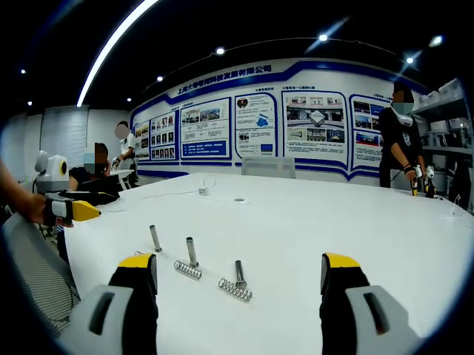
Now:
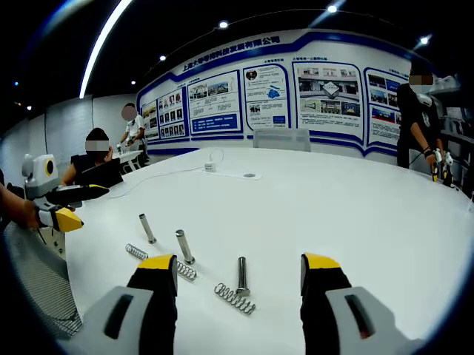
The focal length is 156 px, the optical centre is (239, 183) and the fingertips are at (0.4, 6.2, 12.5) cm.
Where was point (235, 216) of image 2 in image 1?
[229, 232]
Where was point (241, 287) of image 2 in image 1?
[240, 280]
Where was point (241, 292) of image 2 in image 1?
[240, 284]
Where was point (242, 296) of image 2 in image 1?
[241, 287]
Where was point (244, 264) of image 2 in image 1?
[240, 265]
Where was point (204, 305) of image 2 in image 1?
[209, 298]
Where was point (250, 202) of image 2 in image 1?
[242, 221]
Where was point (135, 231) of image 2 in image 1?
[141, 241]
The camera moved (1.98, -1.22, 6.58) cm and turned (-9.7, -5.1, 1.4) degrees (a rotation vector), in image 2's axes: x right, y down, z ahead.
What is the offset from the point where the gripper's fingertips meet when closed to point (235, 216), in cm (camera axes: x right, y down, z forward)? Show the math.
In image 1: (229, 232)
Lens distortion: too large to triangulate
Estimated depth ≈ 31.5 cm
Right of the camera ≈ -1.0 cm
Down from the camera ≈ 6.9 cm
Offset = (right, down, depth) - fingertips = (-1.0, 6.9, 31.5) - (0.4, 6.2, 12.5) = (-1.4, 0.7, 19.0) cm
Between the fingers? no
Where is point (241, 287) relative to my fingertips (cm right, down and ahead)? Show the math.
In image 1: (240, 280)
Lens distortion: large, but it mostly cancels out here
Corrected for the turn = (240, 280) rotated by (9.7, 5.1, -1.4) degrees = (255, 247)
Parallax in y = 247 - 287 = -40 px
Pixels from centre = 247 - 183 = 64 px
Depth = (focal length · move down - pixels from centre · move ahead) / parallax = (156 · (-1.22) - 64 · 6.58) / (-40) = (-190.32 - 421.12) / (-40) = -611.44 / (-40) = 15.3 cm
Right of the camera ≈ 0.2 cm
Down from the camera ≈ 12.2 cm
Offset = (right, down, depth) - fingertips = (0.2, 12.2, 15.3) - (0.4, 6.2, 12.5) = (-0.2, 6.0, 2.8) cm
Between the fingers? no
